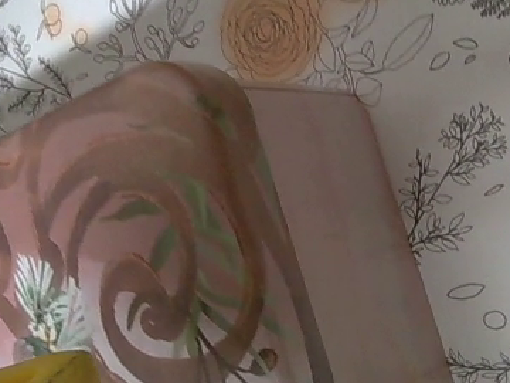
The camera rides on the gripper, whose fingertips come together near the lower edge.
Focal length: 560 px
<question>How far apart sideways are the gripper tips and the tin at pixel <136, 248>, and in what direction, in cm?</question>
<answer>3.4 left</answer>
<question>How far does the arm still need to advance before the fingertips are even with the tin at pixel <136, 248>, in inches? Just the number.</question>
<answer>0.8</answer>
